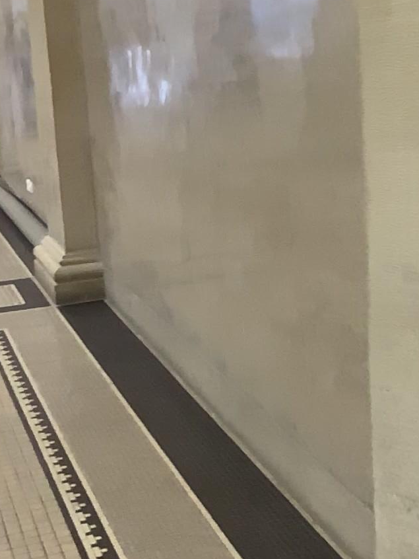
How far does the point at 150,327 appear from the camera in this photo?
492cm

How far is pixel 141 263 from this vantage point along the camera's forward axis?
4.97 meters

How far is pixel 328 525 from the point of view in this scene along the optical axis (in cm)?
310

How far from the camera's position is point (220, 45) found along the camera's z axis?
11.5 ft

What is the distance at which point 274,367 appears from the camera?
3388 mm

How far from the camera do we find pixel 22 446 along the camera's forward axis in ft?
12.9

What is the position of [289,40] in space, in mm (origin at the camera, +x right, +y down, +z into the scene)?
(225, -673, 2943)

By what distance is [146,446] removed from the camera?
388cm

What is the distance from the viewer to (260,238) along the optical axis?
3.37 m

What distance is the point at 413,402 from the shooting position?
84.0 inches
